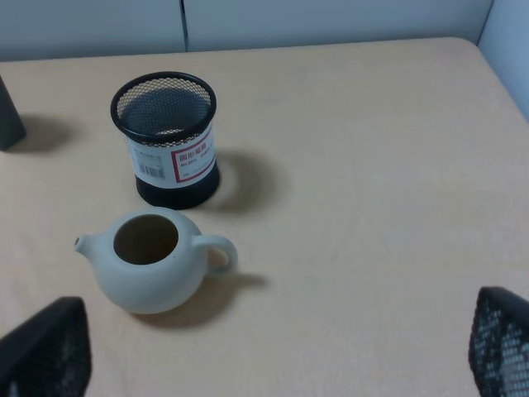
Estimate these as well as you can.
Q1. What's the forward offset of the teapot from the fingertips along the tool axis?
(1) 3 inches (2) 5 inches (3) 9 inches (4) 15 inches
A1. (3) 9 inches

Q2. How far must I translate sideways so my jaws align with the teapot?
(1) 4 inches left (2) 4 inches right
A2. (1) 4 inches left

